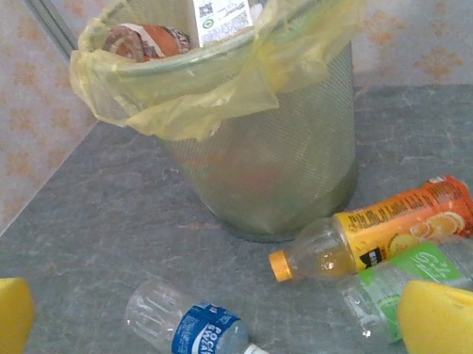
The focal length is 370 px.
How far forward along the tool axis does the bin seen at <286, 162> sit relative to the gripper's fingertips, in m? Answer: 0.240 m
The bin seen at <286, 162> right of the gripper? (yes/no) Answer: yes
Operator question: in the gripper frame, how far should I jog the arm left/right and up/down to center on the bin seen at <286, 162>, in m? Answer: 0.067 m to the right / 0.081 m down
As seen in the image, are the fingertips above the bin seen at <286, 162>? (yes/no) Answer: no
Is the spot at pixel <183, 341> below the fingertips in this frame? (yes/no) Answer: yes
